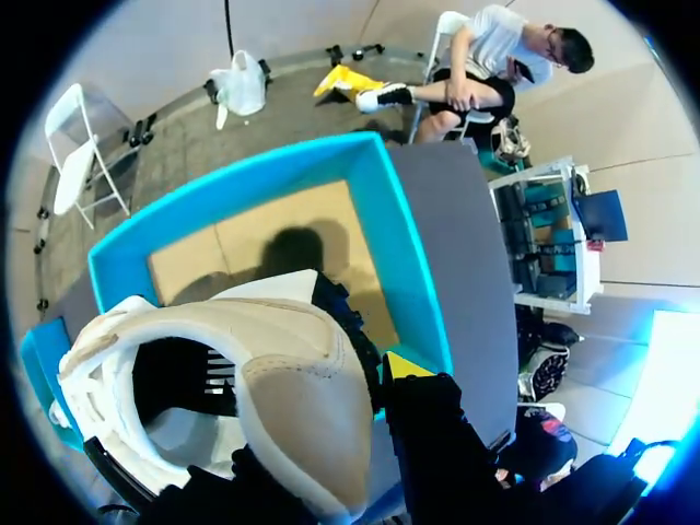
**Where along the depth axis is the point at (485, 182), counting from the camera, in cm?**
44.4 cm

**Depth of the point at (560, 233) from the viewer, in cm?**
90.1 cm

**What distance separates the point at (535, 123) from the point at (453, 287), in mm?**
2063 mm

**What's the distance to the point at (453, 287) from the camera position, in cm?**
41.4 cm

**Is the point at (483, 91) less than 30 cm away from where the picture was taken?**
no

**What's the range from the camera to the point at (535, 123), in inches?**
51.0 in

